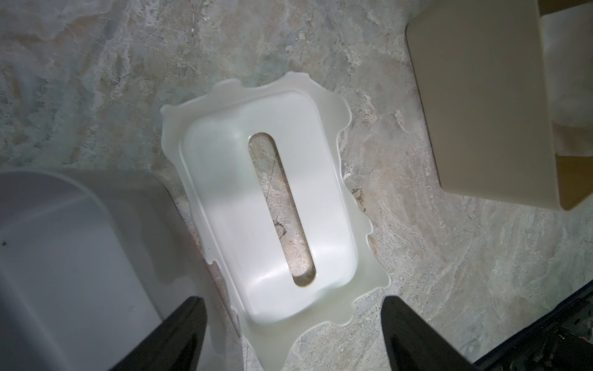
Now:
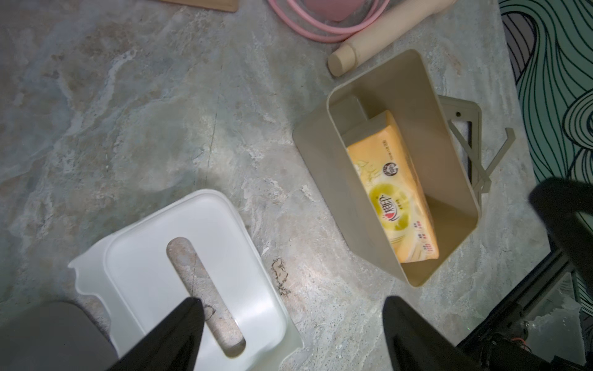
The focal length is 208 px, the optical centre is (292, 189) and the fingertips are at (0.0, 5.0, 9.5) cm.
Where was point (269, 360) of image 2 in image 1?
[338, 298]
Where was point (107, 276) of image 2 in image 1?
[181, 161]
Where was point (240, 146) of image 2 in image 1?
[338, 44]
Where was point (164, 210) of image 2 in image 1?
[251, 98]
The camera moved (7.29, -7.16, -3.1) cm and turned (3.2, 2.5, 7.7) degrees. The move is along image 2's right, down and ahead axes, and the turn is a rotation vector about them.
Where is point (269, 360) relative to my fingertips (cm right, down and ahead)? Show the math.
Same point in image 1: (338, 298)
Lens distortion: small
Without the rotation = (338, 298) rotated by (-3.2, -2.5, -7.7) degrees = (345, 305)
Disparity in x = 345 - 269 = 76 px
Pixels from centre = 345 - 292 = 53 px
Depth = (focal length · move right - pixels from centre · move ahead) / disparity = (208 · 7.29 - 53 · (-3.1)) / 76 = (1516.32 - (-164.3)) / 76 = 1680.62 / 76 = 22.1 cm
Right of the camera ≈ -2.5 cm
Down from the camera ≈ 17.0 cm
From the fingertips = (right, down, depth) - fingertips = (-2.5, 17.0, 22.1) - (0.0, 5.0, 9.5) = (-2.5, 12.0, 12.6) cm
Is that point where the fingertips would close? no
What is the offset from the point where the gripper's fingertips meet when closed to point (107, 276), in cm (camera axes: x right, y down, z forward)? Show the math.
Same point in image 1: (181, 161)
Lens distortion: small, but non-square pixels can throw off triangulation
Depth by eye ≈ 18.6 cm
Right of the camera ≈ -16.6 cm
Down from the camera ≈ 7.3 cm
From the fingertips = (right, down, depth) - fingertips = (-16.6, 7.3, 18.6) - (0.0, 5.0, 9.5) = (-16.6, 2.3, 9.1) cm
Is that point where the fingertips would close? no
